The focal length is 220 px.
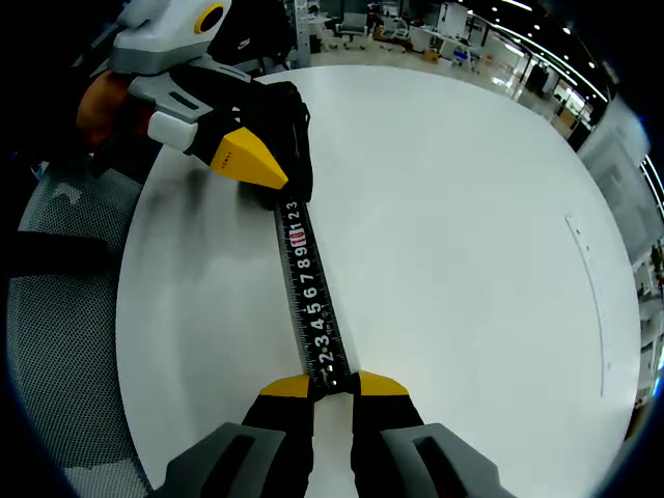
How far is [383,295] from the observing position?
145 mm

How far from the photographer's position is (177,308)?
0.14 meters

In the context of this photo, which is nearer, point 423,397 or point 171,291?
point 423,397

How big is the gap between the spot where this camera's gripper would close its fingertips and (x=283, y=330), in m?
0.04

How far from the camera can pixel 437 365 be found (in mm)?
127

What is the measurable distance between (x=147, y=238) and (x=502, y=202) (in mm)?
375

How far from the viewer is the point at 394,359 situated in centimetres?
13.0

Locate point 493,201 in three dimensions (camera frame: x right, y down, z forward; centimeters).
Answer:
(16.5, -6.6, 18.0)

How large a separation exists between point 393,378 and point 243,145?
0.556 ft

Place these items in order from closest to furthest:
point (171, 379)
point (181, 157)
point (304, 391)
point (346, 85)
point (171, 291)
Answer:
point (304, 391), point (171, 379), point (171, 291), point (181, 157), point (346, 85)

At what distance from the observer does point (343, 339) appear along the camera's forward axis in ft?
0.44

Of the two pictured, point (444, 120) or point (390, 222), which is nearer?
point (390, 222)

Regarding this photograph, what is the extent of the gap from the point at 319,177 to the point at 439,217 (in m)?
0.11

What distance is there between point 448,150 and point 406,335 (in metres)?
0.21

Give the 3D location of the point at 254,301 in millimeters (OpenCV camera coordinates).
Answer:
(-55, 25, 143)

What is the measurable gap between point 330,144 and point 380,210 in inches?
3.66

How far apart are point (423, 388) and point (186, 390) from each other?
17.0cm

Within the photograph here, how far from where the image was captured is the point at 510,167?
0.21m

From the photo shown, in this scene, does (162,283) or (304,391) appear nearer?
(304,391)

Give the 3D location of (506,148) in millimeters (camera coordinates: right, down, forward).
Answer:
(261, -177, 222)

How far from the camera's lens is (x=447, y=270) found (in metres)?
0.15

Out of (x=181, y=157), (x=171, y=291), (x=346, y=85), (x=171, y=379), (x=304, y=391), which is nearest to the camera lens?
(x=304, y=391)

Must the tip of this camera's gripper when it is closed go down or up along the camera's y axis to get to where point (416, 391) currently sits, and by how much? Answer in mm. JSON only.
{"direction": "down", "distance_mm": 22}

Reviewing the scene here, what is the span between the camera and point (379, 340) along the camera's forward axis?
0.13m

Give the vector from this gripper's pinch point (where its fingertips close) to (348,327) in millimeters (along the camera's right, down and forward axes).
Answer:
(4, -22, 12)

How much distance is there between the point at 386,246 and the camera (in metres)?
0.16

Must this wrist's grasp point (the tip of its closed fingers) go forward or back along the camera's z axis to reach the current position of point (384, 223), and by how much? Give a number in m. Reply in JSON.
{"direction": "forward", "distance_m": 0.040}
